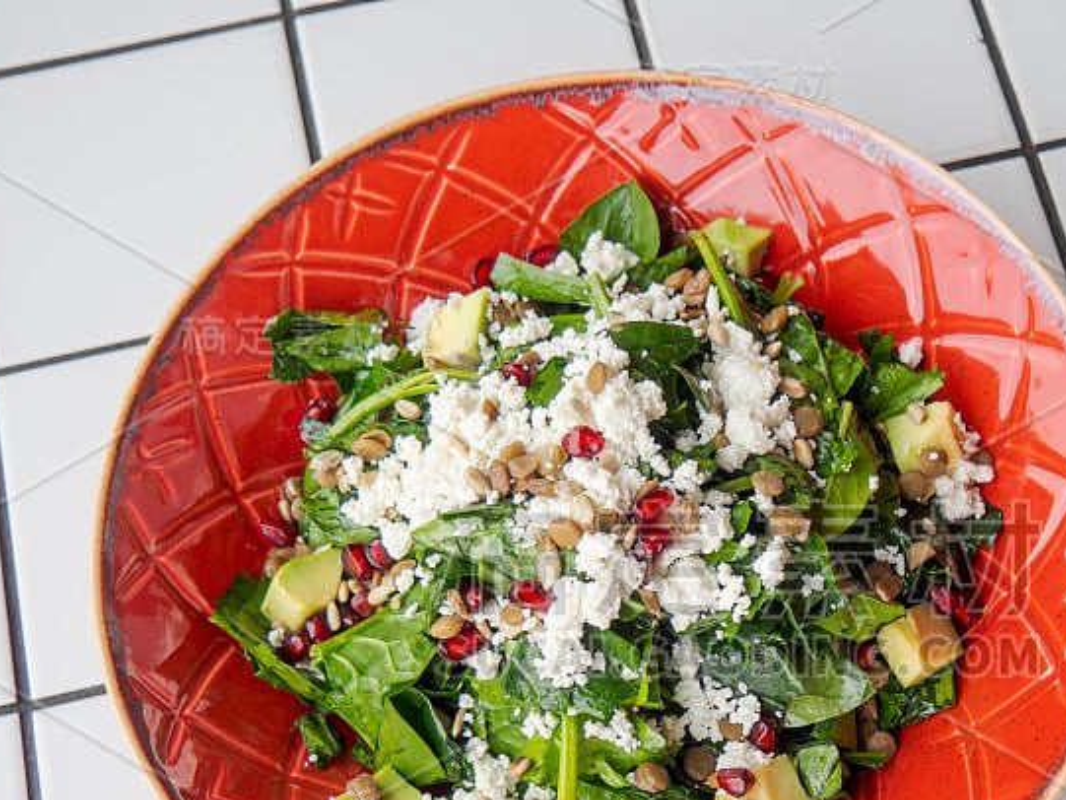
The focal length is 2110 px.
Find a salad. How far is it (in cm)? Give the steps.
Pixel: (609, 566)
Endpoints: (255, 666), (982, 454)
Size in pixels = √((982 − 255)² + (666 − 454)²) = 757 px
True size ≈ 18.0 cm
Depth = focal length × true size / size in pixels = 2110 × 18.0 / 757 = 50.2 cm
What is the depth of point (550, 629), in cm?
48.1
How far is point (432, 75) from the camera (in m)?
0.61
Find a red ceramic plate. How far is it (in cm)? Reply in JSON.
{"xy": [430, 249], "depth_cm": 53.8}
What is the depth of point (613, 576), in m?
0.48
